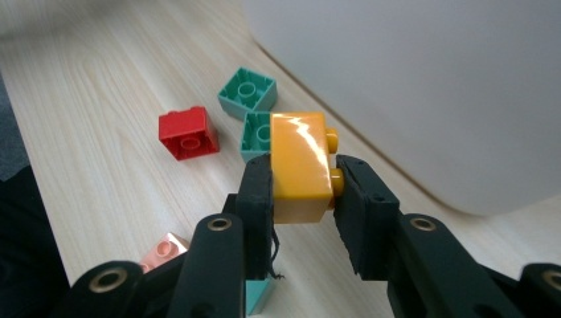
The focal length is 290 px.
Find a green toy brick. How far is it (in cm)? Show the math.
Location: (248, 93)
Edge pixels: (226, 84), (271, 106)
Span in pixels = √((271 − 226)² + (106 − 84)²) = 50 px
Physical span ≈ 3.7 cm
Depth = focal length × physical span / span in pixels = 290 × 3.7 / 50 = 21.5 cm
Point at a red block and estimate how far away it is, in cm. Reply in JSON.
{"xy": [188, 131], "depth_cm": 18.3}
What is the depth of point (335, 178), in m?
0.095
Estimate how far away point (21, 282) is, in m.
0.214
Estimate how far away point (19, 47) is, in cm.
28.6
